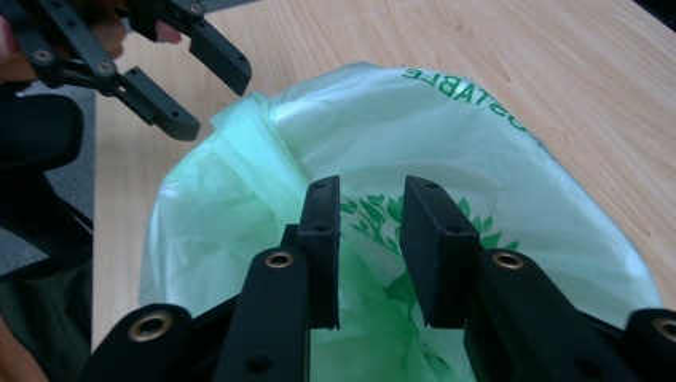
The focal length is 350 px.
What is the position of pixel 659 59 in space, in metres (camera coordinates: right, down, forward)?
(0.324, -0.133, 0.346)

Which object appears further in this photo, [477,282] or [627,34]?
[627,34]

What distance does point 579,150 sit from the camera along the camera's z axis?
299 mm

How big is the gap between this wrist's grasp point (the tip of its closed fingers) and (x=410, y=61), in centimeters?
29.8

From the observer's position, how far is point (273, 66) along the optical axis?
0.370 m

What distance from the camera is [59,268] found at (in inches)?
14.44

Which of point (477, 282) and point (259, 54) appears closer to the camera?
point (477, 282)

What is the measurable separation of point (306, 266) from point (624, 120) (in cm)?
36.9

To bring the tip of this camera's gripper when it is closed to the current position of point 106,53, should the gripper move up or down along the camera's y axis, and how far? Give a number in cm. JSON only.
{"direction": "up", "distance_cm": 7.3}

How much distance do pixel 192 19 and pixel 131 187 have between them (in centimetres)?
17.8

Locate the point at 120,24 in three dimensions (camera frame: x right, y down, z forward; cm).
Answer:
(-12.7, -9.9, 20.2)

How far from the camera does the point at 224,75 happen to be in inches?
7.95

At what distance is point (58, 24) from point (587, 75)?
0.420 metres

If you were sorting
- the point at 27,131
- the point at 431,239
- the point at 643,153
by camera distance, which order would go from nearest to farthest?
the point at 431,239
the point at 643,153
the point at 27,131

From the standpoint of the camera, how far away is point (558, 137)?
0.306m

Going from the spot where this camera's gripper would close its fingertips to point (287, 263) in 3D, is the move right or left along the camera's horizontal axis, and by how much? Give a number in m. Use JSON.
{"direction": "left", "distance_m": 0.019}

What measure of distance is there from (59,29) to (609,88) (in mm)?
428

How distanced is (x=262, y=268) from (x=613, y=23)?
19.13 inches

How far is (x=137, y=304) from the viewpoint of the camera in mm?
253

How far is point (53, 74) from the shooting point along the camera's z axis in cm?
15.3

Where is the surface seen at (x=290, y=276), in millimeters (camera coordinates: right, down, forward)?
(-9, 16, 67)

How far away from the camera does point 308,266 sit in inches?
2.78

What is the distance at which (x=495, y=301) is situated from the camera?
0.205ft

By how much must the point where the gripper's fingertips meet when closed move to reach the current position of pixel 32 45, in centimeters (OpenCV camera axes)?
(-13.9, -7.1, 3.5)

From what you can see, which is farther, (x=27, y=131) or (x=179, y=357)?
(x=27, y=131)

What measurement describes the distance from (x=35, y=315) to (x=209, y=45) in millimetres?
282

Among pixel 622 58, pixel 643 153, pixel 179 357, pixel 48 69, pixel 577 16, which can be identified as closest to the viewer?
pixel 179 357
